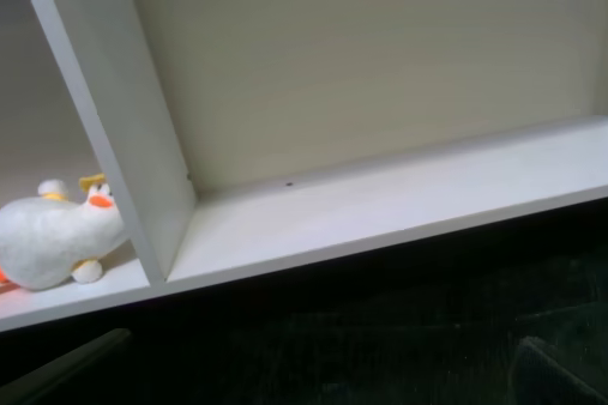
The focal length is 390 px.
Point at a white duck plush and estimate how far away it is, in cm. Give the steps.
Position in the image: (52, 234)
Edge pixels: (19, 199), (38, 289)
Apparent size = sqrt((38 - 19)**2 + (289 - 199)**2) = 92 px
Physical size ~ 7.6 cm
Distance = focal length * physical size / apparent size = 390 * 7.6 / 92 = 32.2 cm
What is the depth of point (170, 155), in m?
0.400
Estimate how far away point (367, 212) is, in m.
0.356
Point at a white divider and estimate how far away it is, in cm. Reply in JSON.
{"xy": [91, 28], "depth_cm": 27.0}
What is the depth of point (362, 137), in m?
0.478
